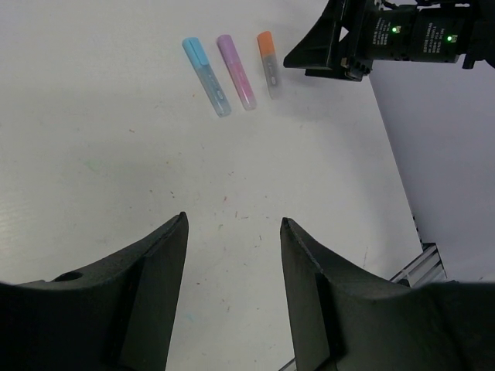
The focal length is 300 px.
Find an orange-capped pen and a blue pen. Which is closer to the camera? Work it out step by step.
Orange-capped pen: pixel (265, 40), depth ≈ 51.2 cm
Blue pen: pixel (191, 44), depth ≈ 42.1 cm
Depths: 42.1 < 51.2
Closer: blue pen
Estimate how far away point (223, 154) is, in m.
0.434
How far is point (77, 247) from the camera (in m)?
0.305
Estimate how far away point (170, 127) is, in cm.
39.3
